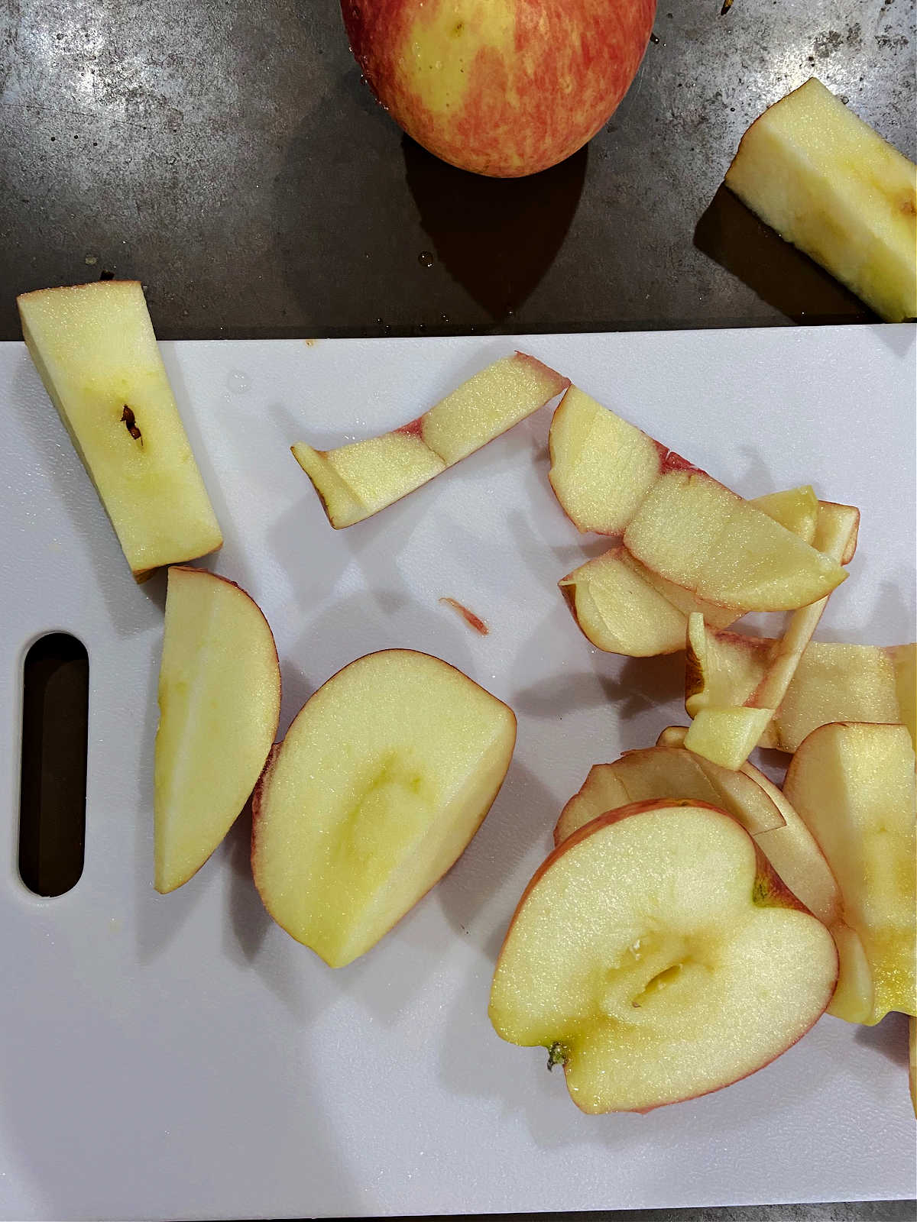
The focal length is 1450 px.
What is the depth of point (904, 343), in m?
0.350
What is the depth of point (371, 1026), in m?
0.329
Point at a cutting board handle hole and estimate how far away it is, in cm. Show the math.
Position in the image: (53, 764)
Edges: (50, 893), (58, 632)
Span in pixels = sqrt((58 - 50)^2 + (893 - 632)^2) = 261 px
True span: about 6.2 cm
Distance from the camera = focal length * true span / span in pixels = 1450 * 6.2 / 261 = 34.4 cm
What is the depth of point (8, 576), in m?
0.340
